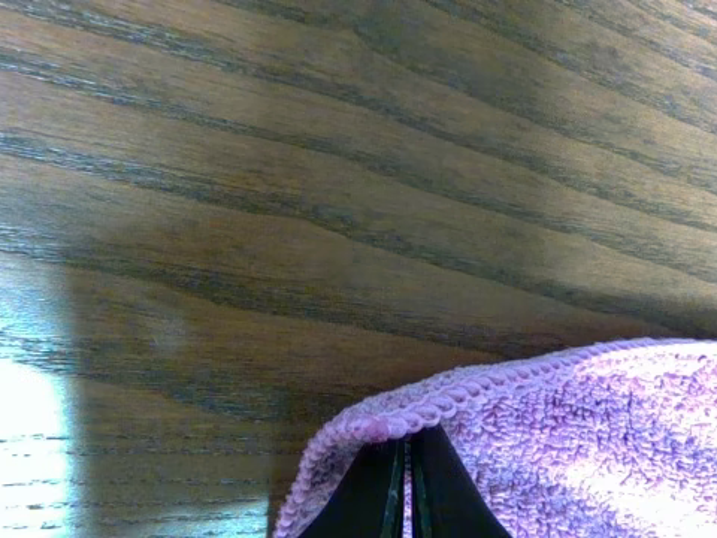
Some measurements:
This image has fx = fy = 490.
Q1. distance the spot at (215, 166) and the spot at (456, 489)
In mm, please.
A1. Around 62 millimeters

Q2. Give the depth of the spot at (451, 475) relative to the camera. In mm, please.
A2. Around 67 millimeters

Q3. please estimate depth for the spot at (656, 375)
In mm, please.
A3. Around 110 millimeters

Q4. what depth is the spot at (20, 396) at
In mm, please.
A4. Around 80 millimeters

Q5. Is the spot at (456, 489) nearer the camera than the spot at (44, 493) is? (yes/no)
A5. Yes

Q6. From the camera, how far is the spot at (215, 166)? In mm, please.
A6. Around 82 millimeters

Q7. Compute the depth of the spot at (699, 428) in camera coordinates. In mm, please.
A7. Around 117 millimeters

